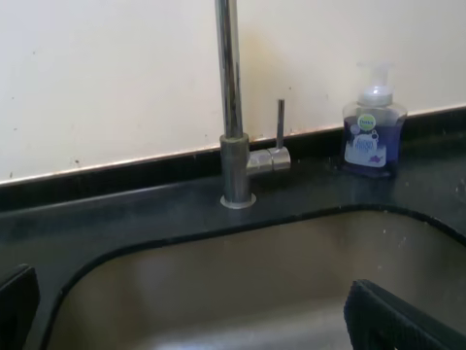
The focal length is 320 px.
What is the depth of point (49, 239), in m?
0.419
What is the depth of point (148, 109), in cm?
48.4
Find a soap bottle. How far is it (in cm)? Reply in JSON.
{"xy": [375, 117], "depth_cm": 45.4}
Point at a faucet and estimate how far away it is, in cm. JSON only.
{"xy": [244, 163], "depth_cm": 42.1}
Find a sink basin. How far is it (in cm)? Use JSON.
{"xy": [246, 290], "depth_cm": 44.7}
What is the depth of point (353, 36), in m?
0.485
